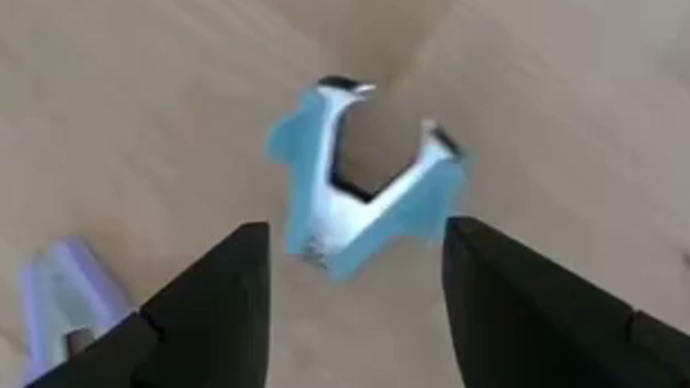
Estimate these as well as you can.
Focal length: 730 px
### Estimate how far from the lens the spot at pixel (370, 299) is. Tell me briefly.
Looks like 21.7 centimetres.

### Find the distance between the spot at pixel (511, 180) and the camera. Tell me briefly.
It's roughly 20.3 centimetres from the lens.

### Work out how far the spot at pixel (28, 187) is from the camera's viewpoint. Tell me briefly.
I'd say 22.7 centimetres.

